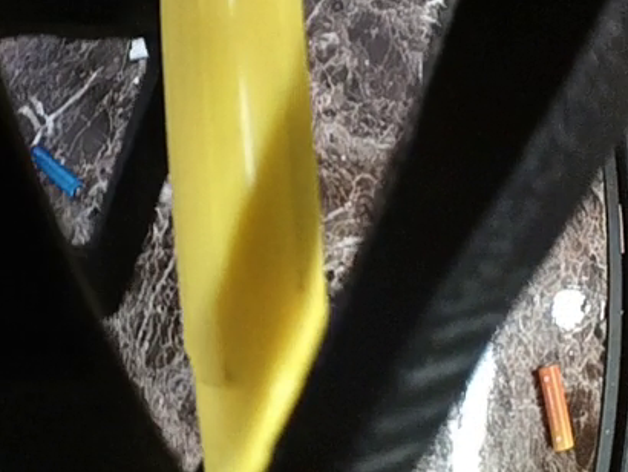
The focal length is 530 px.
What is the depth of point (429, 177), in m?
0.03
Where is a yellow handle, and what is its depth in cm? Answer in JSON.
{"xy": [236, 80], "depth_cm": 5.4}
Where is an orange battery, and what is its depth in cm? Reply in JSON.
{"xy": [550, 376], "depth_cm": 21.5}
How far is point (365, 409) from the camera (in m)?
0.03
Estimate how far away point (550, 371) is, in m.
0.21
